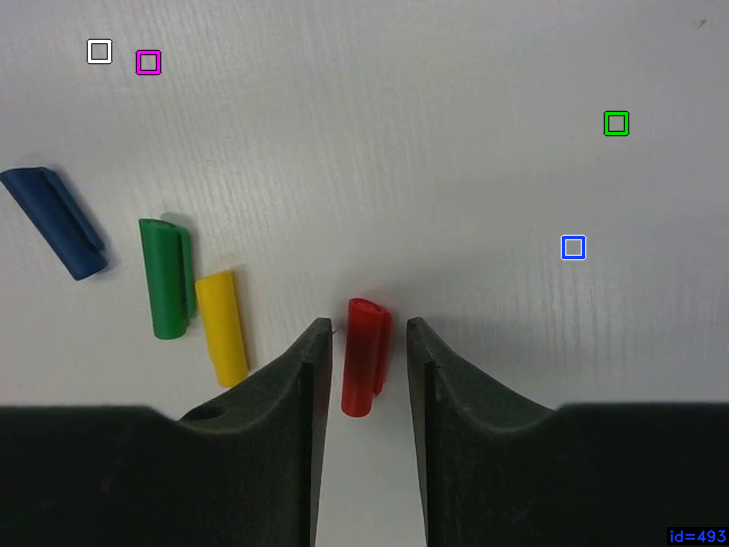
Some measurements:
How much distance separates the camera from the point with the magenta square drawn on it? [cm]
13.9 centimeters

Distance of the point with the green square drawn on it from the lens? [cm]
12.9 centimeters

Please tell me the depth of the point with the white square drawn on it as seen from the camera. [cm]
14.0 centimeters

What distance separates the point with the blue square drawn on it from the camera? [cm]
14.0 centimeters

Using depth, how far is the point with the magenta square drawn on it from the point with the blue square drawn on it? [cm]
14.6 centimeters

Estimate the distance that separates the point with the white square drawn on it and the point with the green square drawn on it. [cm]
16.0 centimeters

